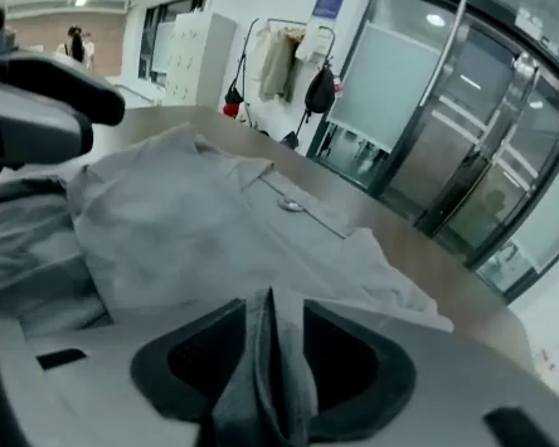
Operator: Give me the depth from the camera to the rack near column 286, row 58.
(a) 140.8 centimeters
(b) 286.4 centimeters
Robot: a
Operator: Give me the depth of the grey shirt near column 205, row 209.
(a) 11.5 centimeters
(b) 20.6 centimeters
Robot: b
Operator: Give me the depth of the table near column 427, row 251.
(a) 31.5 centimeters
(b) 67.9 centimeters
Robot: a
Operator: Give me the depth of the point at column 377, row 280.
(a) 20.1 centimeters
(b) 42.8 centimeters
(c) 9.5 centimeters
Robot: a
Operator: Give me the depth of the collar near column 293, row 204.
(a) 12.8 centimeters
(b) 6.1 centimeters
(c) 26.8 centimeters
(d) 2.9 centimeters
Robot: c
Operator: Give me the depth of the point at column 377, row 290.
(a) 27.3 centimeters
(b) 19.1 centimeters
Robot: b
